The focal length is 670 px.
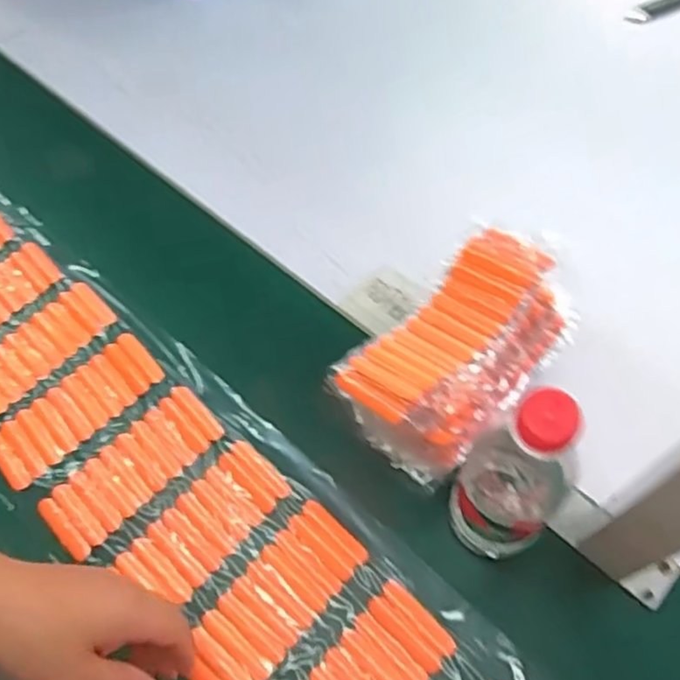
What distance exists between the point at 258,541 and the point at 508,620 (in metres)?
0.197

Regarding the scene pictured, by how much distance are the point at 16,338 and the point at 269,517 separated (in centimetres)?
30.4

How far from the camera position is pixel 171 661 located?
1.409 ft

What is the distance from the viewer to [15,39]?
0.897 meters

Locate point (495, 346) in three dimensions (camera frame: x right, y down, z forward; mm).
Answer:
(117, 4, 506)

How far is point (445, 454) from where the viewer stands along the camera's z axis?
510 millimetres

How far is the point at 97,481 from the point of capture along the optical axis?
0.566 meters

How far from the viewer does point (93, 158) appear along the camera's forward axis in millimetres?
732

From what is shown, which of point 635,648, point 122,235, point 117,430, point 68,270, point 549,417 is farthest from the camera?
point 122,235

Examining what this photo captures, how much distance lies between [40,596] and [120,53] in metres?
0.783

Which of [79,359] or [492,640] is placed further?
[79,359]

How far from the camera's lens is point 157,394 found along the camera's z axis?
0.601m

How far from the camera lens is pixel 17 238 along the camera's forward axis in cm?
69.4

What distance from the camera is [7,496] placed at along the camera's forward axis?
567 millimetres

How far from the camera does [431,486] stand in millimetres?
547

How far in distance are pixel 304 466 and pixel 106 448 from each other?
17.3 centimetres

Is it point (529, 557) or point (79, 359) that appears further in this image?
point (79, 359)

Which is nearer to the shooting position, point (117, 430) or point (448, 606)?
point (448, 606)

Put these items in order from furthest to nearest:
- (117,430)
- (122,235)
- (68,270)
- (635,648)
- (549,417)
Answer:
(122,235)
(68,270)
(117,430)
(635,648)
(549,417)

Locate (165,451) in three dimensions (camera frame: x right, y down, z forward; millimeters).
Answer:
(-149, 94, 575)

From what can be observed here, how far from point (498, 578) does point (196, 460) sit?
260 mm

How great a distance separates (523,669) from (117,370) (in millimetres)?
411

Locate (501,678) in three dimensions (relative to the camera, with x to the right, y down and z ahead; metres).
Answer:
(0.114, 0.237, 0.488)
